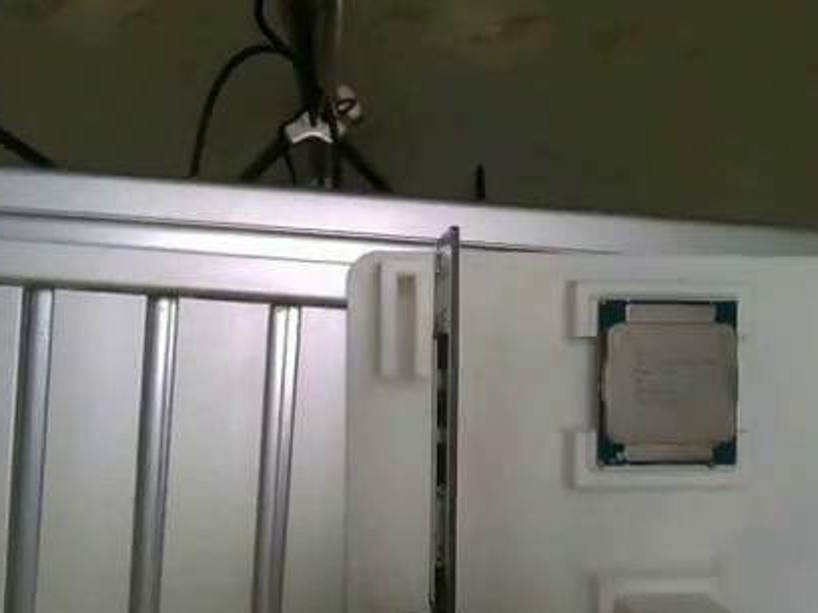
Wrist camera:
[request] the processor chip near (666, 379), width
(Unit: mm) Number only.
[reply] 43
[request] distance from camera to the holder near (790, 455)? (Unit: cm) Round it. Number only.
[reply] 26
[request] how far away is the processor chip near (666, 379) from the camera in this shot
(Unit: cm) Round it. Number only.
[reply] 24
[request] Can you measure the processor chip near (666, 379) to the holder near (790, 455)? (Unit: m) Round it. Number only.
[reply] 0.06
